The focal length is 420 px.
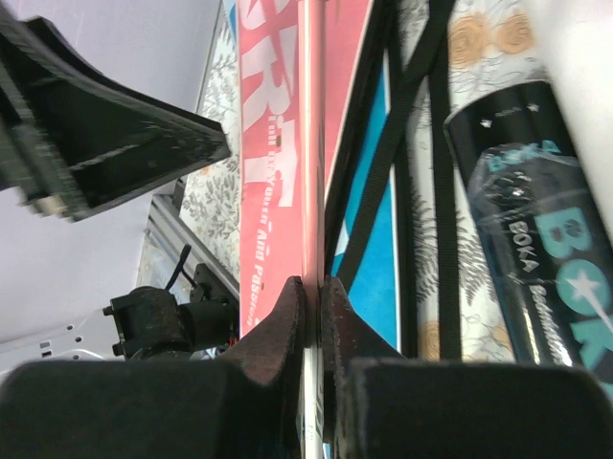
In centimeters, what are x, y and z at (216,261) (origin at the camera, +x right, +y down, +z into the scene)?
(-12.7, 4.6, 59.0)

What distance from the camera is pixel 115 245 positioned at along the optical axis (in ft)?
2.480

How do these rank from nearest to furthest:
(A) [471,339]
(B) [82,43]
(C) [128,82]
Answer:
(A) [471,339]
(B) [82,43]
(C) [128,82]

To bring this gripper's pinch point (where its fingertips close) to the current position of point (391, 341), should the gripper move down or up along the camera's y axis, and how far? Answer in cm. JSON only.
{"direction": "down", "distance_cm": 7.0}

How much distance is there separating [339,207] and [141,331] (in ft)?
0.851

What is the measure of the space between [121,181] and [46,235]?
1.848 ft

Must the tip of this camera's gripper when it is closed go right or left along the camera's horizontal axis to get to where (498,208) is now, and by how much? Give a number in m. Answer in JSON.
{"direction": "right", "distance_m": 0.106}

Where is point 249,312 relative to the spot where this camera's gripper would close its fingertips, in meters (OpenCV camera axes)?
(-0.065, 0.070, 0.303)

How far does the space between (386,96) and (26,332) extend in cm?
74.0

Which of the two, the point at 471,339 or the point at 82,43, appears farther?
the point at 82,43

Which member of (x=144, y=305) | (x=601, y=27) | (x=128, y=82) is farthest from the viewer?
(x=128, y=82)

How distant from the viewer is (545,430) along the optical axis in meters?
0.029

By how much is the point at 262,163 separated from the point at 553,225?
0.978 ft

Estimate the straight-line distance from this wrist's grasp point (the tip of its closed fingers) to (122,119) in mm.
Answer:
133

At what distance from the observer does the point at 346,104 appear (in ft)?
1.122

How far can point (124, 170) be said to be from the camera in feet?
0.707

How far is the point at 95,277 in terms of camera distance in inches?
30.06

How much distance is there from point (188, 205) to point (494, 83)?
0.485m

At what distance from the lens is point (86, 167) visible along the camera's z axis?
208 millimetres

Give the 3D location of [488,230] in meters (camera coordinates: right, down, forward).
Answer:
(0.107, 0.001, 0.241)

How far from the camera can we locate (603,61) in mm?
196

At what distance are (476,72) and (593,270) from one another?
0.564 ft

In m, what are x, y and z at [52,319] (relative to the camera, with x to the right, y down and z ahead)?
(-0.458, 0.163, 0.750)

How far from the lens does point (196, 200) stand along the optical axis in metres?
0.632

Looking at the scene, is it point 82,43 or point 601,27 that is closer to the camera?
point 601,27

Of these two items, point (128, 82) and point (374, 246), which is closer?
point (374, 246)

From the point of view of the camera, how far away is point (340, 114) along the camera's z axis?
0.346m
